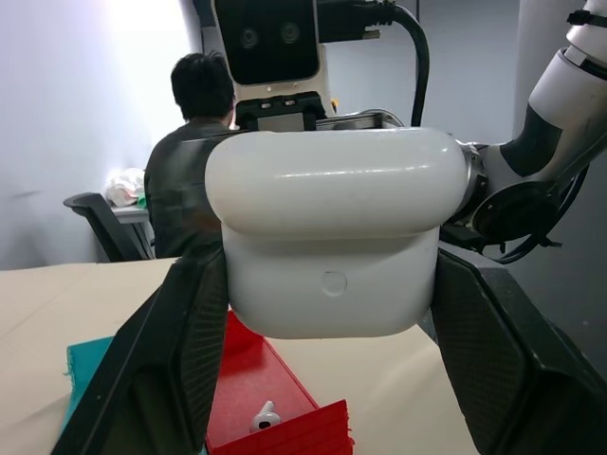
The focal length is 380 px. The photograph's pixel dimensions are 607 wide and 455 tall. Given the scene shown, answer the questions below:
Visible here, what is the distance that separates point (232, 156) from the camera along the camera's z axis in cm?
7.9

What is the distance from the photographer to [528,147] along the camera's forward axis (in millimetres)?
292

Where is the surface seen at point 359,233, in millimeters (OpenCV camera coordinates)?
(13, 1, 77)

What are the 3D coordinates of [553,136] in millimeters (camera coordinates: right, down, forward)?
(194, -71, 277)

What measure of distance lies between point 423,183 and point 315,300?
0.114 feet

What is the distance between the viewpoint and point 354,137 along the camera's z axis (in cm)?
8.0

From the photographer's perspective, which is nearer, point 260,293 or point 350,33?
point 260,293

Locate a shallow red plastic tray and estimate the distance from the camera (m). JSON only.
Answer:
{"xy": [261, 379], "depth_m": 0.308}

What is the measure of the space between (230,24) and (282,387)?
0.256 metres

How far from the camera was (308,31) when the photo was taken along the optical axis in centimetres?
15.1

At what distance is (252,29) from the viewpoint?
0.149 metres

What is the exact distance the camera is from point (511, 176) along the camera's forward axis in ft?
0.992

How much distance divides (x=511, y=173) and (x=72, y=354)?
0.388 metres

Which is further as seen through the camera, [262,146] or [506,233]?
[506,233]

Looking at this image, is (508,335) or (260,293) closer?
(508,335)

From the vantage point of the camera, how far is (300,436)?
20.6 centimetres

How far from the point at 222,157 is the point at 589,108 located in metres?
0.293

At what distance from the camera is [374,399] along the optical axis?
28.9cm
